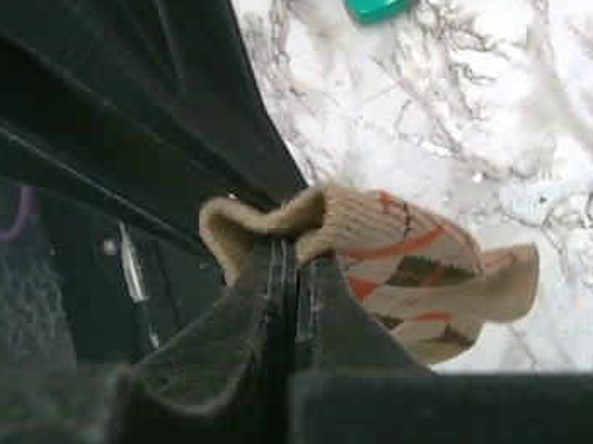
range to the spot at pixel x=53, y=17 (cm) = 11
the spot at pixel x=426, y=267 depth value (cm) = 17
distance camera to the spot at pixel x=382, y=119 (cm) = 50
further back: the spot at pixel x=420, y=193 or the spot at pixel x=89, y=22 = spot at pixel x=420, y=193
d(the spot at pixel x=53, y=17, the spot at pixel x=140, y=113) (cm) = 2
the spot at pixel x=523, y=368 to the spot at pixel x=382, y=119 dist (cm) = 20
the spot at pixel x=523, y=368 z distance from camera (cm) = 44
